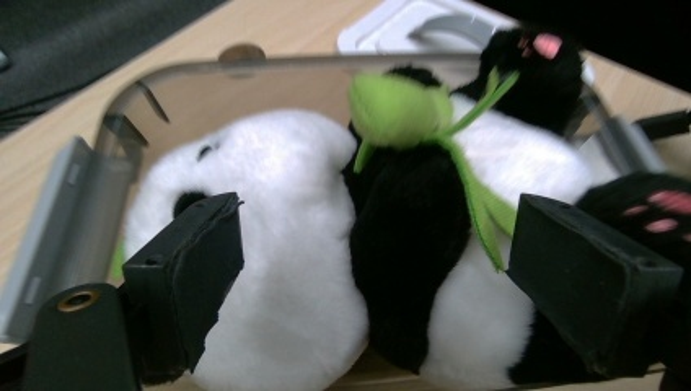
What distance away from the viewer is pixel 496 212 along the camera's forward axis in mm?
120

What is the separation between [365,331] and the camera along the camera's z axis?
0.477 feet

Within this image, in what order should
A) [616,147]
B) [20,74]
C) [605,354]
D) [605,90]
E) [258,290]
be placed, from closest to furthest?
[605,354] → [258,290] → [616,147] → [605,90] → [20,74]

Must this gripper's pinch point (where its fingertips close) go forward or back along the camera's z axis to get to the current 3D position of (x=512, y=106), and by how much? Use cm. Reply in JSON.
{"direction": "forward", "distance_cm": 4.4}

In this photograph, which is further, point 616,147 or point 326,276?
point 616,147

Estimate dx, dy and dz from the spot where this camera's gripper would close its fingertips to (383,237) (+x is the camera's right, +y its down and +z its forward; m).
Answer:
(0.005, 0.008, 0.022)

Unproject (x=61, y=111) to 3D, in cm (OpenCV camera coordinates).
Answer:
(-26.5, -7.9, 32.7)

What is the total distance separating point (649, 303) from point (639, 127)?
336 millimetres

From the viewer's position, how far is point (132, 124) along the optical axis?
0.166 m

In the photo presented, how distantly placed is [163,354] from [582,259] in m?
0.084

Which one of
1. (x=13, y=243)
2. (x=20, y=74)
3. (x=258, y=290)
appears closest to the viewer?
(x=258, y=290)

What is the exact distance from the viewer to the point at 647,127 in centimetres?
30.9

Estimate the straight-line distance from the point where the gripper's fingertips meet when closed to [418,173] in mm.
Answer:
29

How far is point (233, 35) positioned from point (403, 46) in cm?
18.6

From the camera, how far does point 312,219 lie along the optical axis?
0.137m

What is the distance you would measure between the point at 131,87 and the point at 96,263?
0.275ft

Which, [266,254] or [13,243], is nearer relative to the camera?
[266,254]

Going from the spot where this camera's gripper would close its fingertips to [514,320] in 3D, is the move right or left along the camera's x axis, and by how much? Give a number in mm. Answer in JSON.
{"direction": "right", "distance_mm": 45}

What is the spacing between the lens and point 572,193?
0.111 meters

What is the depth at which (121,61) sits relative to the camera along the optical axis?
1270 mm

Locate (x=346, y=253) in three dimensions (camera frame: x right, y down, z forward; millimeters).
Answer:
(0, 23, 143)

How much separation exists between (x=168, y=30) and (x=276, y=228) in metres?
1.547

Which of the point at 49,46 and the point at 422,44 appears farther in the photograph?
the point at 49,46

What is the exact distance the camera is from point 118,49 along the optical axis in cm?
130.2

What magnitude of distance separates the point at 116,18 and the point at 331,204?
5.558ft

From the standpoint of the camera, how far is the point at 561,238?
76 mm

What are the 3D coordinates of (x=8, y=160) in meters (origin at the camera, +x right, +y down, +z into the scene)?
(-0.285, -0.030, 0.297)
